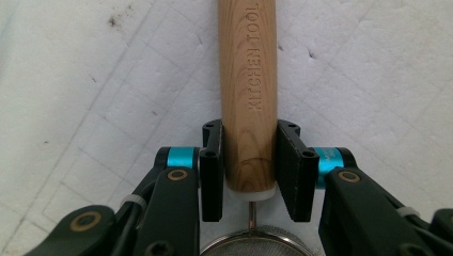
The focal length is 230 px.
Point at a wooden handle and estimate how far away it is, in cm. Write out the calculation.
Position in the image: (247, 28)
Endpoints: (222, 100), (276, 100)
Apparent size = 276 - 222 = 54 px
Real size ≈ 1.9 cm
Distance = focal length · real size / apparent size = 230 · 1.9 / 54 = 8.1 cm
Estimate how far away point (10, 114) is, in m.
0.11
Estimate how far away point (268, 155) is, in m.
0.08
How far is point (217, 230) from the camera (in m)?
0.11
